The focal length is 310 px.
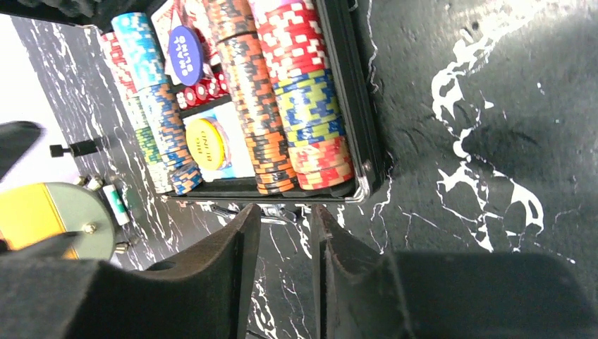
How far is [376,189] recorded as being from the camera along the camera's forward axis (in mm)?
192

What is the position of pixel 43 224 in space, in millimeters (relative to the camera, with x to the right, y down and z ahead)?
(-470, 95, 554)

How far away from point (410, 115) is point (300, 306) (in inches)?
9.45

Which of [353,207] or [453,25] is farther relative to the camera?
[353,207]

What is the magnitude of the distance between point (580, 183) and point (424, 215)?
0.081m

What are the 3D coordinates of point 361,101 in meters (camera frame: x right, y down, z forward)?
(0.037, -0.043, 0.185)

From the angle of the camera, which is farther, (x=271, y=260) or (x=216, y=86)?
(x=271, y=260)

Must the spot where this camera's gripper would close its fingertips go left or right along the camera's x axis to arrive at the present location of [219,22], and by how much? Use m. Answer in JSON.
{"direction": "left", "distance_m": 0.045}

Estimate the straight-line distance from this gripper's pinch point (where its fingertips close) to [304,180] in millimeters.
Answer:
52

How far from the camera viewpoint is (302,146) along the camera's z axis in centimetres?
18.9

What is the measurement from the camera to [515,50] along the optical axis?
14.5cm

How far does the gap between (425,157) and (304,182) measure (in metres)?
0.078

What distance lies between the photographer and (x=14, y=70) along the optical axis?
695mm

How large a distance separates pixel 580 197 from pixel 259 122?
7.22 inches

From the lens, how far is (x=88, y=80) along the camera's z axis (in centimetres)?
50.8

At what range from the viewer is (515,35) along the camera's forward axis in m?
0.144

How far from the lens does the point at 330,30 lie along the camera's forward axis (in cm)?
16.6

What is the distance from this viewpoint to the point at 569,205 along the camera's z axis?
0.152m

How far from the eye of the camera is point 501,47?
5.85 inches

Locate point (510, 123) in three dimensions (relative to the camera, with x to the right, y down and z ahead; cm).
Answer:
(10.9, -2.5, 15.6)

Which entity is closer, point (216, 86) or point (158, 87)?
point (216, 86)

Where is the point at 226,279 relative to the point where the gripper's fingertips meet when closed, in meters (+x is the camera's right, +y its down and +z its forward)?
(-0.015, 0.016, -0.053)

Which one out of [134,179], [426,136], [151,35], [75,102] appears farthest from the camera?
[75,102]

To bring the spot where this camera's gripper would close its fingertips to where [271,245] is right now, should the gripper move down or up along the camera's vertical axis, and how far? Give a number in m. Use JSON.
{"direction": "down", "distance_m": 0.061}

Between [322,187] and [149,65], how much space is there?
0.220 metres

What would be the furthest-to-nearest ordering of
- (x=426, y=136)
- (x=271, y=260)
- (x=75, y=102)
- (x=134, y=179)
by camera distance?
(x=75, y=102) > (x=134, y=179) > (x=271, y=260) > (x=426, y=136)

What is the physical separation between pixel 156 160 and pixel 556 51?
0.346 m
